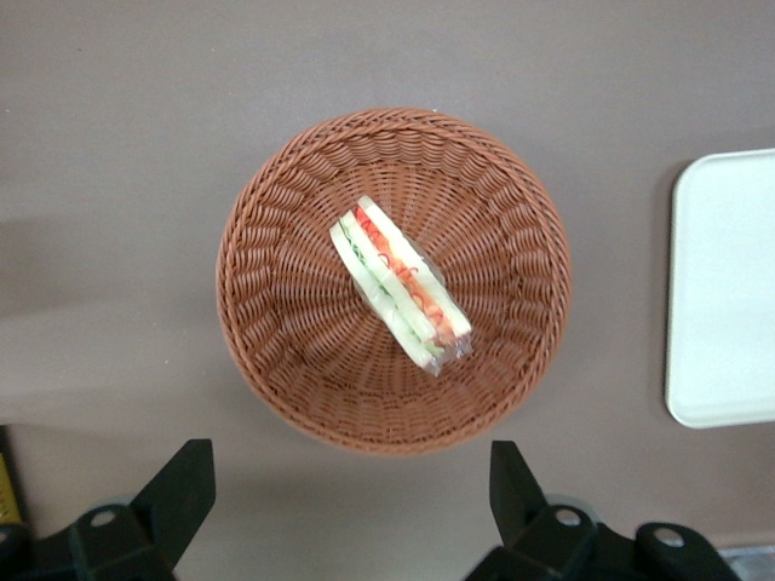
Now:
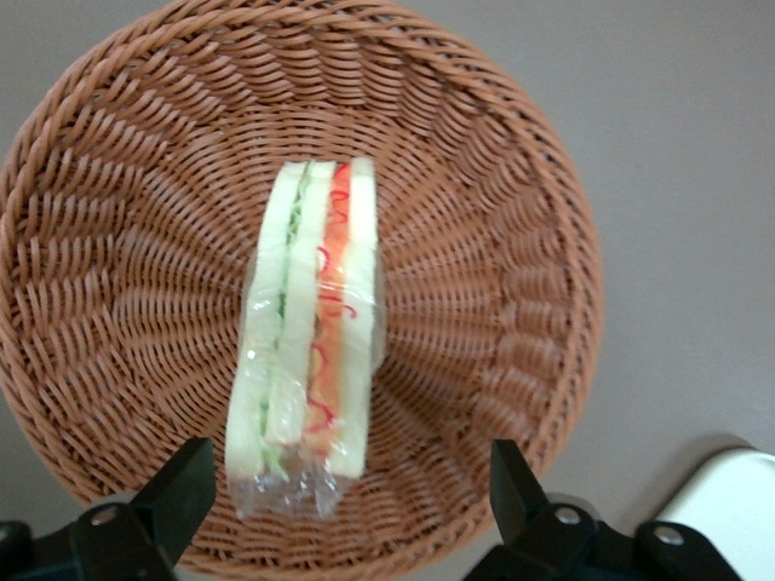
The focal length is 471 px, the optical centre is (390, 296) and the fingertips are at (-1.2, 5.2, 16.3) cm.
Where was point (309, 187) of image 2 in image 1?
[349, 231]
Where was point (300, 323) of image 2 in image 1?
[399, 291]
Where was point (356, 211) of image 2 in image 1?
[380, 225]
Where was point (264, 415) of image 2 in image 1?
[415, 334]
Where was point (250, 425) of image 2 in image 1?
[412, 342]
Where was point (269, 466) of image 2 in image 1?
[433, 351]
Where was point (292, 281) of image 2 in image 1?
[380, 278]
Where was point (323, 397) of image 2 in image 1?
[432, 310]
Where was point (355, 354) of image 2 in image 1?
[431, 284]
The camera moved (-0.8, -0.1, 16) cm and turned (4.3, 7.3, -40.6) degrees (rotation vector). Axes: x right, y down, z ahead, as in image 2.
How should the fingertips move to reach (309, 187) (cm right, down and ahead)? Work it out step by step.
Same point in image 1: (349, 231)
Lens distortion: small
With the camera's turn undone = (349, 231) rotated by (-4.3, -7.3, 40.6) degrees = (334, 232)
Disparity in y = 232 − 187 = 45 px
Pixels from centre = 232 − 296 = -64 px
Depth = (focal length × move down − pixels from centre × move ahead) ÷ disparity = (471 × (-0.1) − (-64) × 16) ÷ 45 = (-47.1 − (-1024)) ÷ 45 = 976.9 ÷ 45 = 21.7 cm
Right of the camera = (x − centre x) × depth ÷ focal length = (309 − 390) × 21.7 ÷ 471 = -3.7 cm
Down from the camera = (y − centre y) × depth ÷ focal length = (187 − 296) × 21.7 ÷ 471 = -5.0 cm
Offset = (right, down, depth) − fingertips = (-3.7, -5.0, 21.7) − (-1.2, 5.2, 16.3) = (-2.5, -10.2, 5.4) cm
Between the fingers? no
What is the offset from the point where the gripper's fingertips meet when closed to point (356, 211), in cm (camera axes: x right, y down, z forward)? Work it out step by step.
Same point in image 1: (380, 225)
Lens distortion: small
With the camera's turn undone = (380, 225) rotated by (-4.3, -7.3, 40.6) degrees = (361, 248)
Disparity in y = 248 − 211 = 37 px
Pixels from centre = 248 − 296 = -48 px
Depth = (focal length × move down − pixels from centre × move ahead) ÷ disparity = (471 × (-0.1) − (-48) × 16) ÷ 37 = (-47.1 − (-768)) ÷ 37 = 720.9 ÷ 37 = 19.5 cm
Right of the camera = (x − centre x) × depth ÷ focal length = (356 − 390) × 19.5 ÷ 471 = -1.4 cm
Down from the camera = (y − centre y) × depth ÷ focal length = (211 − 296) × 19.5 ÷ 471 = -3.5 cm
Offset = (right, down, depth) − fingertips = (-1.4, -3.5, 19.5) − (-1.2, 5.2, 16.3) = (-0.2, -8.7, 3.2) cm
Between the fingers? no
